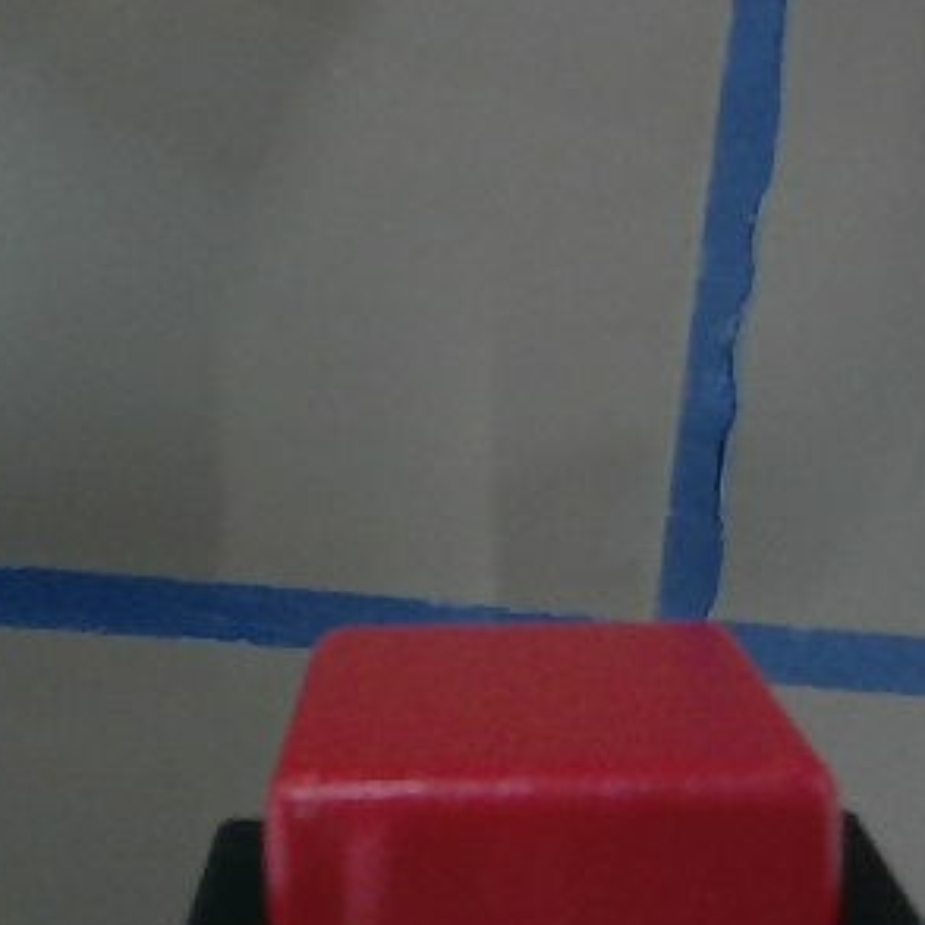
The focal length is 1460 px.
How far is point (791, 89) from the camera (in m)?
0.23
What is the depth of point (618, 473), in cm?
23.2
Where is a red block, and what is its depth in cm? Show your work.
Pixel: (558, 838)
Endpoints: (269, 873), (838, 873)
Size in pixels = 838 − 269 = 569 px
Actual size ≈ 5.2 cm
Distance = focal length × actual size / size in pixels = 1460 × 5.2 / 569 = 13.3 cm
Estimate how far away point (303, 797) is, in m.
0.13
